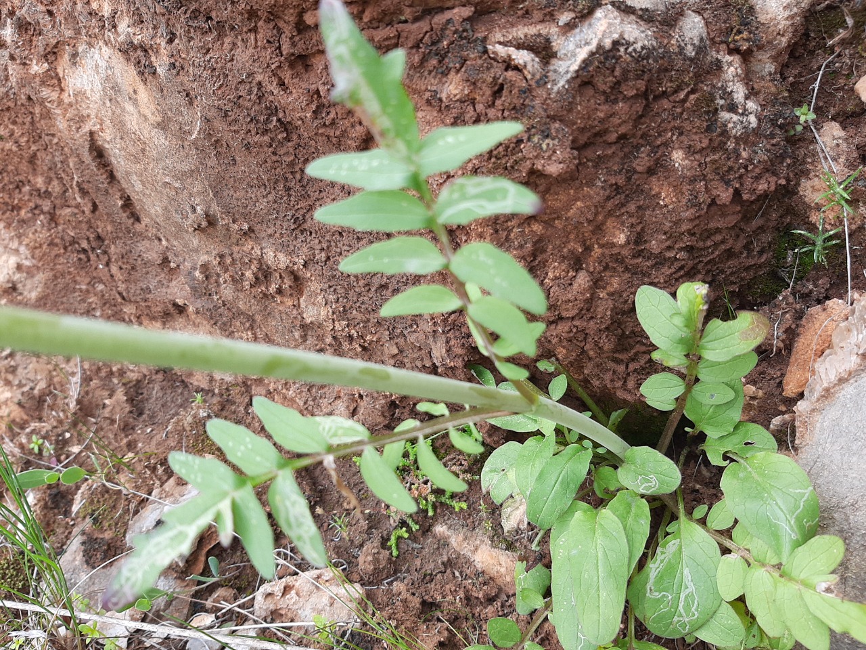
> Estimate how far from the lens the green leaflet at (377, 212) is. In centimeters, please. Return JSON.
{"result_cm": 18.4}
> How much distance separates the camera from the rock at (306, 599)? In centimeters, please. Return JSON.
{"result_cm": 32.9}
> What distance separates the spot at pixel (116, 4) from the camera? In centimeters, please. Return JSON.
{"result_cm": 29.6}
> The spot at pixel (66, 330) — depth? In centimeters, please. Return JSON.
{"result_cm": 15.4}
